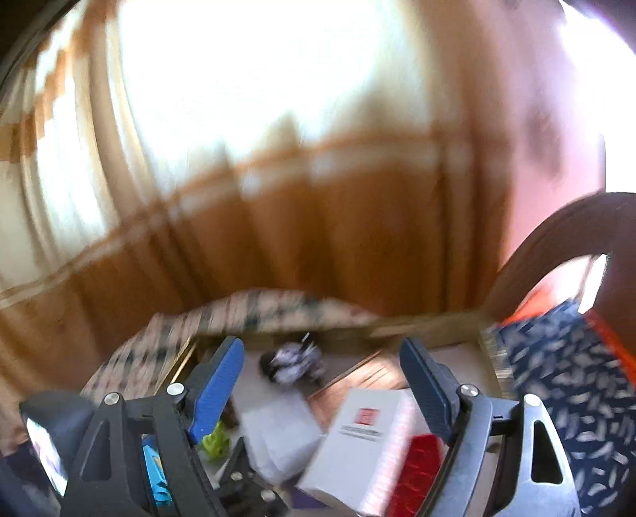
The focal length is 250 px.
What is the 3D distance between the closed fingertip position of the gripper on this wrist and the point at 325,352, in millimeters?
98

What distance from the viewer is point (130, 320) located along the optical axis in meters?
0.80

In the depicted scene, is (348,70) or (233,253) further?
(233,253)

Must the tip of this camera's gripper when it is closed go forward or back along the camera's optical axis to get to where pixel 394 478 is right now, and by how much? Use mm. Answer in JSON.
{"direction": "back", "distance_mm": 40}

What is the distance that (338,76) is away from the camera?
1.045ft

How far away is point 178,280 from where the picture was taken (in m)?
0.61

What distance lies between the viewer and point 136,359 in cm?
28.4

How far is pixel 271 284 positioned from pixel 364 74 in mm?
489

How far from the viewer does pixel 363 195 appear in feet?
1.34

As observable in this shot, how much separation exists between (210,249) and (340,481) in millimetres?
517

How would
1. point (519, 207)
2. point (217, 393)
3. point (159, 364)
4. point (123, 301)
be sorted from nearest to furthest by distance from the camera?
point (217, 393), point (159, 364), point (519, 207), point (123, 301)

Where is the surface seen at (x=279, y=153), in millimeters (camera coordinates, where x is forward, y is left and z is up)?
(410, 76, 224)

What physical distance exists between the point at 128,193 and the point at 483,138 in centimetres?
75.0

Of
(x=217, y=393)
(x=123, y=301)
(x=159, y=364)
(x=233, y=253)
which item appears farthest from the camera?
(x=123, y=301)

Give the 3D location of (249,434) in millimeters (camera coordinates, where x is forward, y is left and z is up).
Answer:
(144, 52, -115)

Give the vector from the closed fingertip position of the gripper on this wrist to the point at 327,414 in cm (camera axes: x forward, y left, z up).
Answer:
(2.9, -0.4, -6.5)

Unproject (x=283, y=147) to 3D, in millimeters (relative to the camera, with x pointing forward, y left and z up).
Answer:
(411, 70, 238)

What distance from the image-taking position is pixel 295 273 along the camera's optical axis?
505mm

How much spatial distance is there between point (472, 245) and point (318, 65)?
0.39 m

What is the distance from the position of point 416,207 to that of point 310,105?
249mm

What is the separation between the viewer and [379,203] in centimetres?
42.6

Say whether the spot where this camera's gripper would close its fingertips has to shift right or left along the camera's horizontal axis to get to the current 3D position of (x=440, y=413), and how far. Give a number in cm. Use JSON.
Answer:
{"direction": "right", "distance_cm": 3.9}

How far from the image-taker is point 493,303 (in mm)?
294

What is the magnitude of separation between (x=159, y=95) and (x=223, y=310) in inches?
18.89

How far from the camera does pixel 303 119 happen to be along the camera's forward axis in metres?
0.33

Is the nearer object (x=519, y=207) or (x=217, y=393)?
(x=217, y=393)

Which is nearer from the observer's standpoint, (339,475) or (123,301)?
(339,475)
